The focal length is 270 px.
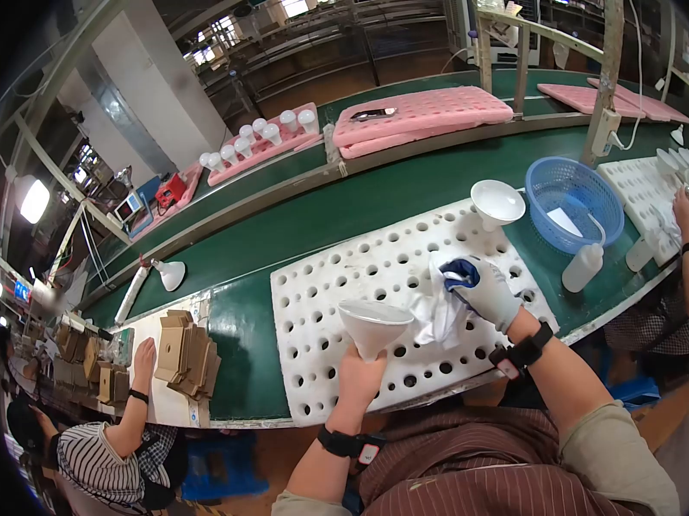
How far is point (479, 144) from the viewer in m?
0.726

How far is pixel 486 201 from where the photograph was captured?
0.458 m

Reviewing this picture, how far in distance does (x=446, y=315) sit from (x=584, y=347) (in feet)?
3.168

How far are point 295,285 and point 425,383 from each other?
35.2 centimetres

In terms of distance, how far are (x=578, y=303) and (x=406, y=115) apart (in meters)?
0.664

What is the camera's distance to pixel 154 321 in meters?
0.763

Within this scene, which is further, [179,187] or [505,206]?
[179,187]

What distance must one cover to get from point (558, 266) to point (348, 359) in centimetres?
50.1

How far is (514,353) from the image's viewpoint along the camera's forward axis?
1.008 ft

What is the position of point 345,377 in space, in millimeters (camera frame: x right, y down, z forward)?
(0, 177, 366)

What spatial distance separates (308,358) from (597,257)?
607 mm

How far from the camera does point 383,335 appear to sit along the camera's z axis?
0.368 metres

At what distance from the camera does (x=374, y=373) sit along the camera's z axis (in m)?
0.370

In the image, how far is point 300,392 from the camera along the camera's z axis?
1.522 ft

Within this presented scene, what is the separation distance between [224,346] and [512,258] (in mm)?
714

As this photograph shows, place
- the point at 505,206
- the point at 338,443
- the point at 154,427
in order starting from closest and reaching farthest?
the point at 338,443 → the point at 505,206 → the point at 154,427

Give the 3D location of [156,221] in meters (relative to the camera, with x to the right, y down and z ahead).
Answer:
(-0.957, -0.191, 1.086)

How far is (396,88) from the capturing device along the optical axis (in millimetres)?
1081

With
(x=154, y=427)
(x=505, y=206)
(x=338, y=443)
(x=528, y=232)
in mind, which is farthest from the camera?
(x=154, y=427)

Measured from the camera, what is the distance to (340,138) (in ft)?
2.331

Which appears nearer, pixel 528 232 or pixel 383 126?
pixel 528 232

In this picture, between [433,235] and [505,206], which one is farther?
[433,235]

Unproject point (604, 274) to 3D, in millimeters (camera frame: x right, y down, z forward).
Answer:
(608, 34, 395)
